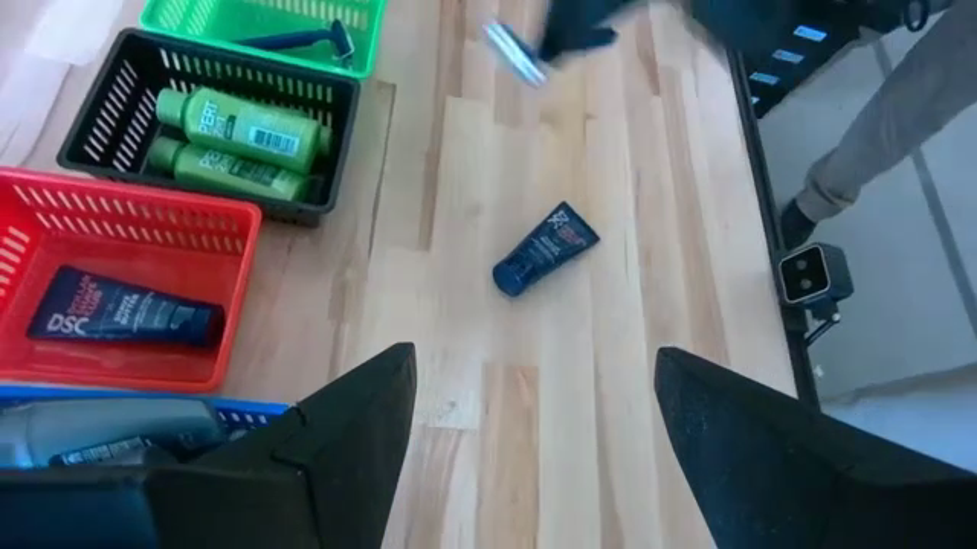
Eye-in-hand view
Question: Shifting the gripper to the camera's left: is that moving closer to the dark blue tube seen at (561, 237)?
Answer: no

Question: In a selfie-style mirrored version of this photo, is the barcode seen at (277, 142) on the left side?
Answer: no

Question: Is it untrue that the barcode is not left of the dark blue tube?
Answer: yes

